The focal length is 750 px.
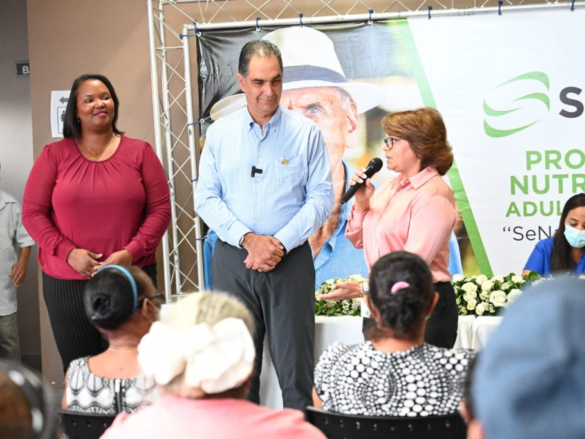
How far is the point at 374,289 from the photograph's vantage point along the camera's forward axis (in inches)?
86.5

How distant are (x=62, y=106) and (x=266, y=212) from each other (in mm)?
2991

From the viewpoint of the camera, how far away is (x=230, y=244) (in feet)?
10.9

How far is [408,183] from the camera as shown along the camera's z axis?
10.2ft

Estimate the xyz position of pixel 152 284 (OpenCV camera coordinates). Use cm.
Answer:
(-47, 22, 253)

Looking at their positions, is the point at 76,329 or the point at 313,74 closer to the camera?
the point at 76,329

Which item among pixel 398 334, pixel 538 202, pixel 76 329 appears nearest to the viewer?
pixel 398 334

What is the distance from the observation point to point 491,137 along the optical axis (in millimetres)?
5101

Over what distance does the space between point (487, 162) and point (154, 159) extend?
257cm

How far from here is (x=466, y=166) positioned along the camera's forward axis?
5.13 meters

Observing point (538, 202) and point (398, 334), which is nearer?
point (398, 334)

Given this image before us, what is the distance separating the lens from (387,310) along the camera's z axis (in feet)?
6.91

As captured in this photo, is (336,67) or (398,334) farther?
(336,67)

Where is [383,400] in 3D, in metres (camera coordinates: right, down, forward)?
(0.24, 0.47, 1.95)

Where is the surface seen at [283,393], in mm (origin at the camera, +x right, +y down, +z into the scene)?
(-39, 756, 3243)

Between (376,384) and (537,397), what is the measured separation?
4.40 feet

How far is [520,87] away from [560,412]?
4.76 m

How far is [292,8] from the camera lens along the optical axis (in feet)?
17.9

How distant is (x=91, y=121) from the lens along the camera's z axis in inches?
131

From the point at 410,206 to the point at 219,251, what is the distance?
0.91 meters

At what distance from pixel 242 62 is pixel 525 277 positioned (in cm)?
178

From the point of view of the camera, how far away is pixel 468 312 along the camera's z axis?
363 cm

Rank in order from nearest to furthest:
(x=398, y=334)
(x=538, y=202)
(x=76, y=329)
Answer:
(x=398, y=334) < (x=76, y=329) < (x=538, y=202)
